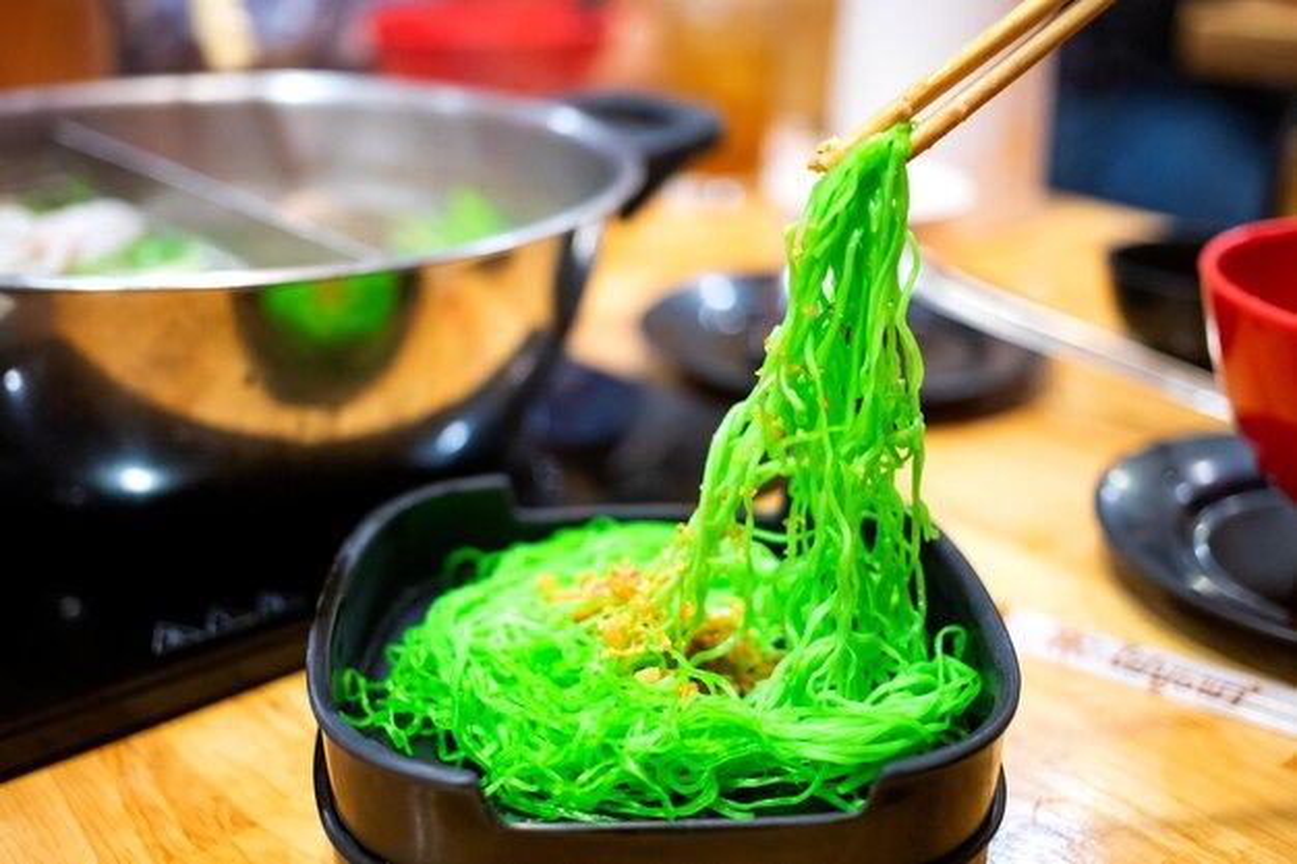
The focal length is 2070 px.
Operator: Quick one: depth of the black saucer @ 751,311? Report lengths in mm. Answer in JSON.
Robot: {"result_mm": 811}
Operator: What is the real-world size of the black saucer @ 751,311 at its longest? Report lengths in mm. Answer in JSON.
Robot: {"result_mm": 148}
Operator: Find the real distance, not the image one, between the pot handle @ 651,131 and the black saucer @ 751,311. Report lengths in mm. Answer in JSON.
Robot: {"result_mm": 102}
